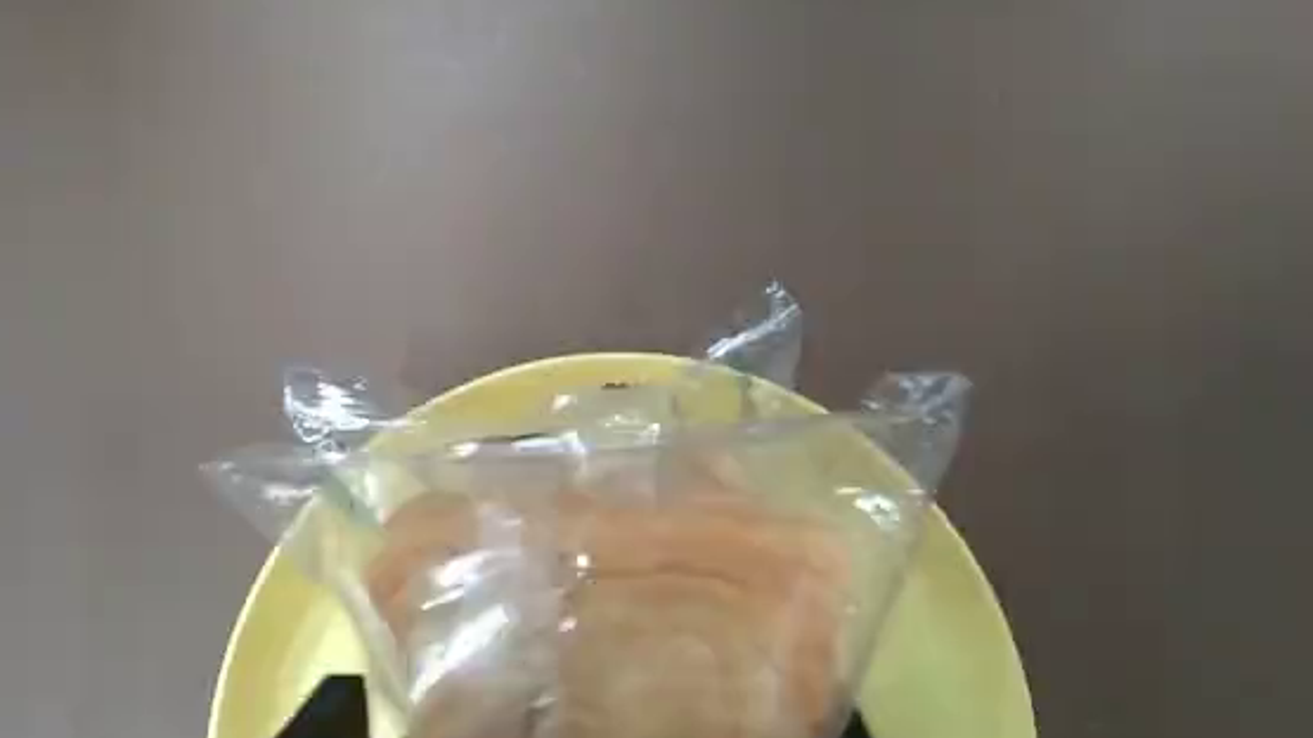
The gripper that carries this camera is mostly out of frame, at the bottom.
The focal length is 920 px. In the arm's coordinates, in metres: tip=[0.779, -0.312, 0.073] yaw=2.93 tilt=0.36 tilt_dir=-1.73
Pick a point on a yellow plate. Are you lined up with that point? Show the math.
Yellow plate: pixel (954, 632)
Spot straight below the gripper: (589, 705)
Error right in the picture ≈ 0.080 m
Error up in the picture ≈ 0.012 m
Picture right, in the arm's axes = (cos(yaw), sin(yaw)) = (cos(2.93), sin(2.93)) = (-0.978, 0.210)
Picture up, in the arm's axes = (-sin(yaw), cos(yaw)) = (-0.210, -0.978)
Move = error right · picture right + error up · picture up = 0.080 · (-0.978, 0.210) + 0.012 · (-0.210, -0.978) = (-0.081, 0.005) m
New position = tip + move = (0.779, -0.312) + (-0.081, 0.005) = (0.698, -0.307) m
Length of the move = √((-0.081)² + 0.005²) = 0.081 m
Lined up (within 0.02 m)? 0.081 ≥ 0.02, so no
